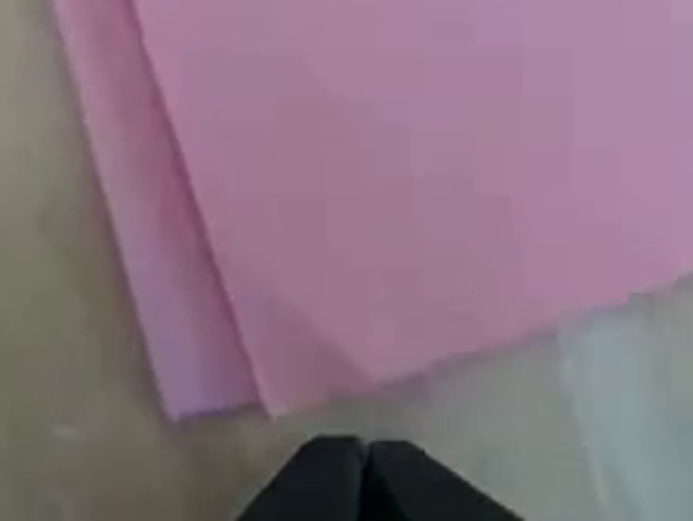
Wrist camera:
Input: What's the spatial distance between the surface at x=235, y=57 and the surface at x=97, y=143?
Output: approx. 1.8 cm
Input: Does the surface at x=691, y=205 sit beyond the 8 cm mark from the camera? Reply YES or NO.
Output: YES
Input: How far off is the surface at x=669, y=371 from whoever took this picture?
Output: approx. 11.8 cm
